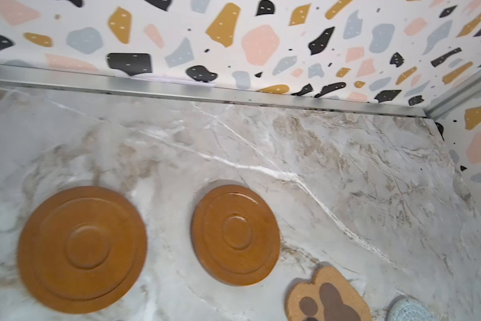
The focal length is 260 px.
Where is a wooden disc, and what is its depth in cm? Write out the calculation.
Position in the image: (84, 241)
Edge pixels: (27, 221), (137, 277)
Size in pixels = √((137 − 27)² + (277 − 221)²) = 123 px
Physical size ≈ 10.7 cm
Depth = focal length × physical size ÷ size in pixels = 260 × 10.7 ÷ 123 = 22.6 cm
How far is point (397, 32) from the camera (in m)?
0.389
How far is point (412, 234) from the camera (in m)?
0.412
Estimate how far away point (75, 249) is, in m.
0.238
